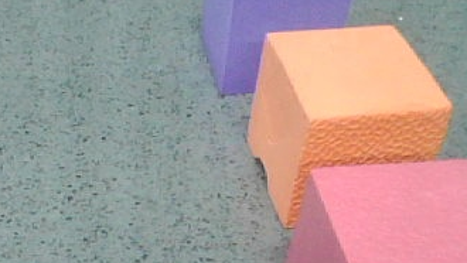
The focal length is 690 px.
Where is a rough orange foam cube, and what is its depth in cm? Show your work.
Location: (348, 95)
Edges: (250, 144), (421, 62)
Apparent size = sqrt((421 - 250)^2 + (144 - 62)^2) = 190 px
Physical size ≈ 8.2 cm
Distance from the camera = focal length * physical size / apparent size = 690 * 8.2 / 190 = 29.8 cm
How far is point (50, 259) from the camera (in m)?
0.288
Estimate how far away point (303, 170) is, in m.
0.280
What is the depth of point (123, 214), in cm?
30.7
